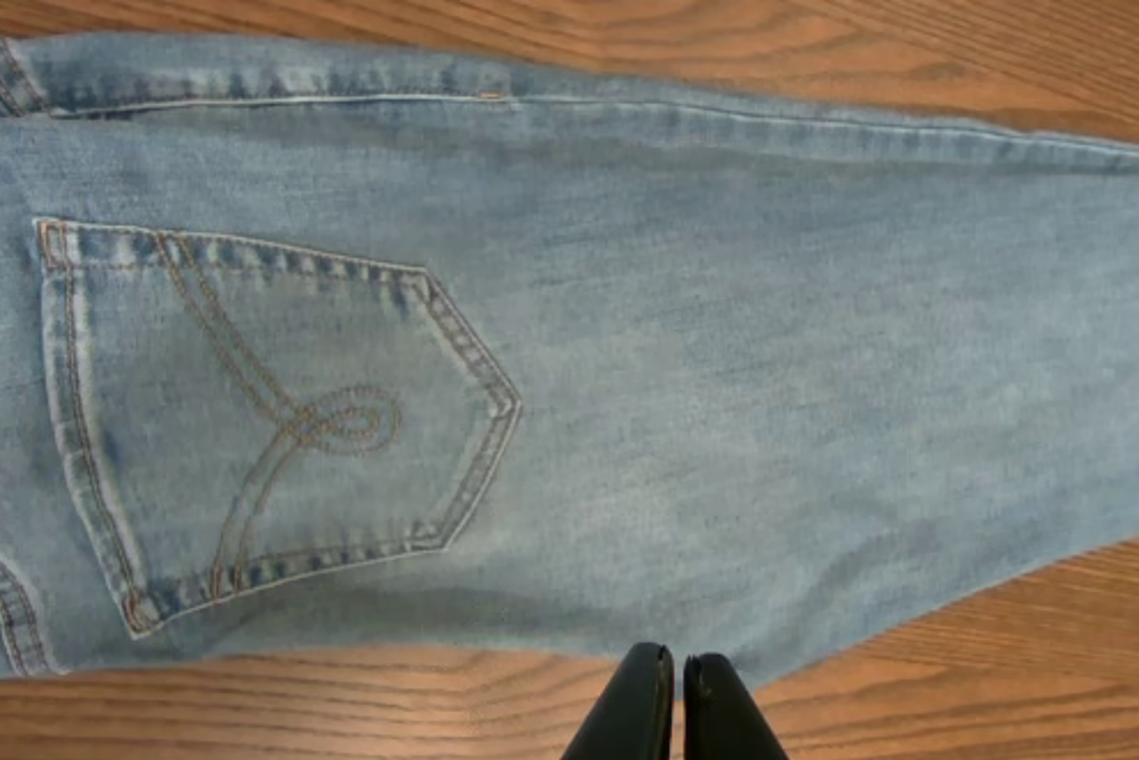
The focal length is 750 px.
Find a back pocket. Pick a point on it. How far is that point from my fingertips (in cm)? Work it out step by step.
Where the fingertips would meet: pixel (675, 681), depth ≈ 9.5 cm
Back pocket: pixel (279, 390), depth ≈ 28.5 cm
Forward = object depth - fingertip depth = 28.5 - 9.5 = 19.0 cm
Right of the fingertips ≈ -15.4 cm
Down from the fingertips ≈ -4.4 cm
Distance = sqrt(forward^2 + right^2 + down^2) = sqrt(19.0^2 + (-15.4)^2 + (-4.4)^2) = 24.8 cm
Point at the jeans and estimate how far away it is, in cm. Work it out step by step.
Location: (468, 348)
Edges: (681, 86), (681, 650)
Apparent span = 650 - 86 = 564 px
Actual span ≈ 24.4 cm
Depth = focal length * actual span / apparent span = 750 * 24.4 / 564 = 32.4 cm
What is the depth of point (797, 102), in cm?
32.8
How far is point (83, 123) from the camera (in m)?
0.261
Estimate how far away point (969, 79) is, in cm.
34.8
